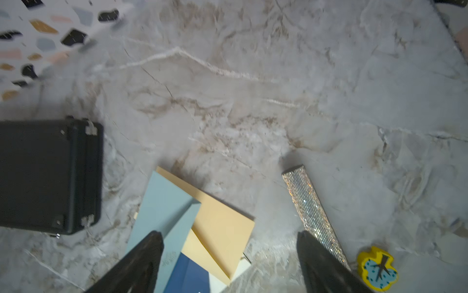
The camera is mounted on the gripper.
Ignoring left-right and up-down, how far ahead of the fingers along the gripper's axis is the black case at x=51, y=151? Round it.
21cm.

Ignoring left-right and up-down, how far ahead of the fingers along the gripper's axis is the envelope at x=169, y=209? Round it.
16cm.

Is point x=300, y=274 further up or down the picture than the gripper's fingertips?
Down.

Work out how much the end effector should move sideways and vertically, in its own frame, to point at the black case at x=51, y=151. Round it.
Left by 35cm, down by 6cm.

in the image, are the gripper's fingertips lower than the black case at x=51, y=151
Yes.

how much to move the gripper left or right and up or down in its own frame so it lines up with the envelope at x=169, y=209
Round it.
Left by 11cm, down by 15cm.

